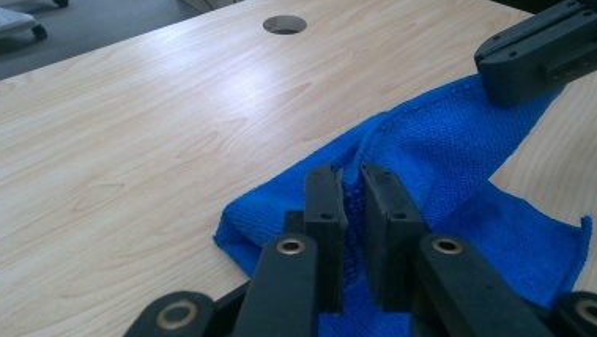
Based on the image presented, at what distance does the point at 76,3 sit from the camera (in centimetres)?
178.1

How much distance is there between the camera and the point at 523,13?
0.41m

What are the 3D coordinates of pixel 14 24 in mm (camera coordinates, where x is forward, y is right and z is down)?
(1442, -1153, -586)

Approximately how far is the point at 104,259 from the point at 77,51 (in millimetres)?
1618

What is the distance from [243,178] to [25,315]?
130 millimetres

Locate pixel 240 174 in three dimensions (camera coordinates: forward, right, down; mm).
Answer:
(232, -39, 4)

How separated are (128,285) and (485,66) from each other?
0.649 ft

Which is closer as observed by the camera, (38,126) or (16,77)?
(38,126)

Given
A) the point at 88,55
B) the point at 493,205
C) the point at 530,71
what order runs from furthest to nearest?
the point at 88,55, the point at 493,205, the point at 530,71

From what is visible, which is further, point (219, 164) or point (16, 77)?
point (16, 77)

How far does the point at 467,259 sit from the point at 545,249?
16.7 cm

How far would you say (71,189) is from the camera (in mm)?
224

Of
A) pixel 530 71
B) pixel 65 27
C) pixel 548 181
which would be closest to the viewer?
pixel 530 71

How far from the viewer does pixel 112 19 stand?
167.5cm

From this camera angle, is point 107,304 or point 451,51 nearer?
point 107,304

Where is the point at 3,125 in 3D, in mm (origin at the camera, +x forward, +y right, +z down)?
(267, -223, -33)

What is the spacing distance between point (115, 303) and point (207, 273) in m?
0.05

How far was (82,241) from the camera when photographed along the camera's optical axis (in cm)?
19.8

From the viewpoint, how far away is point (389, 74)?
0.32 metres

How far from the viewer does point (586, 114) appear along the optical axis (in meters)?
0.28

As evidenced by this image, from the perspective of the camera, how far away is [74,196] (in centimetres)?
22.0

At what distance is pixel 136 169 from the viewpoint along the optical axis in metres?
0.24

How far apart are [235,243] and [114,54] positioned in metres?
0.26
